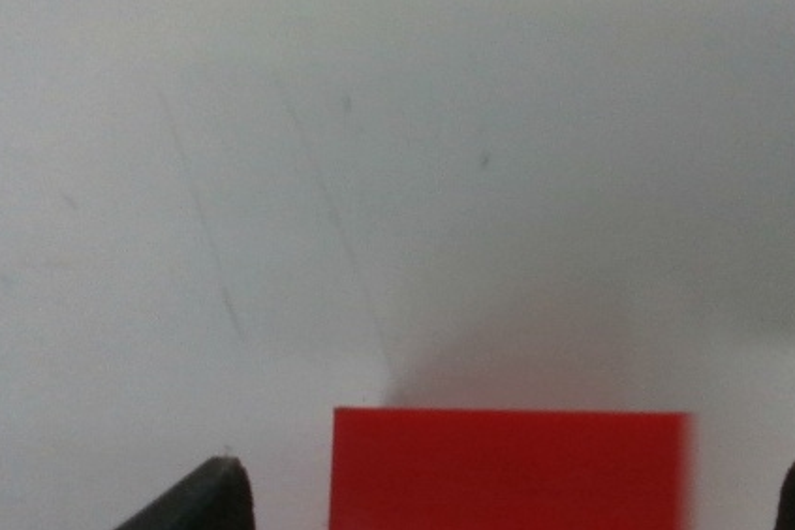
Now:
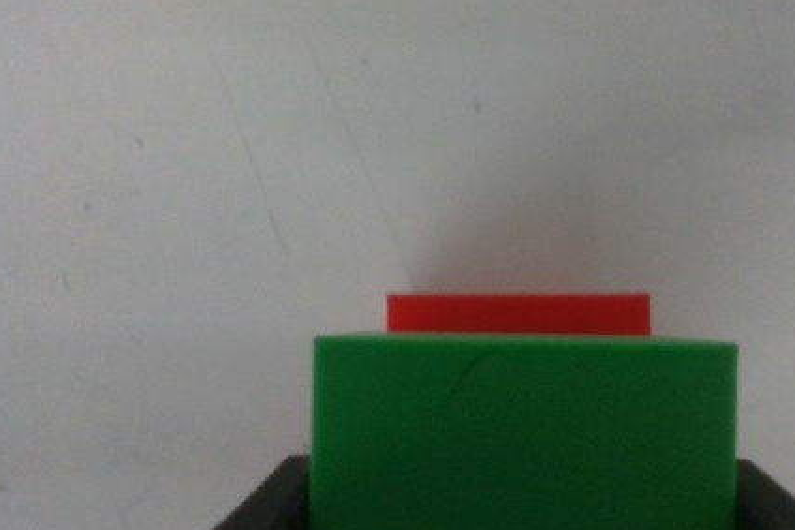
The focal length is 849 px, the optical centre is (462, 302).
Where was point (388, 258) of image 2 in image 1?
[367, 347]
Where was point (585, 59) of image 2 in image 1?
[618, 103]
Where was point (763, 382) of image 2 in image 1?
out of view
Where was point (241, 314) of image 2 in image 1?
[183, 415]
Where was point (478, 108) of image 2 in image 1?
[483, 163]
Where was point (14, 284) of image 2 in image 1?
out of view
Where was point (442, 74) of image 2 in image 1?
[440, 121]
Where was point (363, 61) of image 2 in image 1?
[344, 106]
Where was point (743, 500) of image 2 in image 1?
on the gripper
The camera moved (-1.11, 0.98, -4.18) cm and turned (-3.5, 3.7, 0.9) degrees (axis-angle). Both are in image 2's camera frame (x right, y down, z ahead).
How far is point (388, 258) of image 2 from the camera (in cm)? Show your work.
In image 1: (367, 347)
Lens distortion: small
Without the rotation = (367, 347) rotated by (3.5, -3.7, -0.9) degrees = (311, 297)
Disparity in x = 311 - 388 = -77 px
Pixels from centre = 311 - 462 = -151 px
Depth = (focal length * move right - pixels from centre * move ahead) / disparity = (849 * (-1.11) - (-151) * (-4.18)) / (-77) = (-942.39 - 631.18) / (-77) = -1573.57 / (-77) = 20.4 cm
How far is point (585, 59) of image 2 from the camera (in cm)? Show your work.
In image 1: (618, 103)
Lens distortion: small
Without the rotation = (618, 103) rotated by (3.5, -3.7, -0.9) degrees = (560, 48)
Disparity in x = 560 - 585 = -25 px
Pixels from centre = 560 - 462 = 98 px
Depth = (focal length * move right - pixels from centre * move ahead) / disparity = (849 * (-1.11) - 98 * (-4.18)) / (-25) = (-942.39 - (-409.64)) / (-25) = -532.75 / (-25) = 21.3 cm
